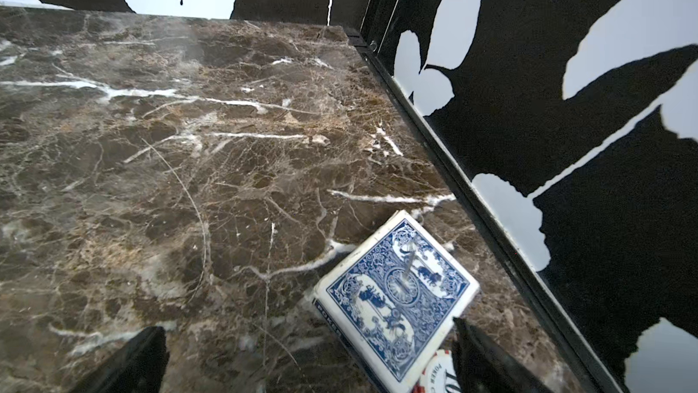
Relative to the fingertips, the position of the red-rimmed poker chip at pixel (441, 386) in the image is lower.
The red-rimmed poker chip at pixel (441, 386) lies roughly 0.111 m from the fingertips.
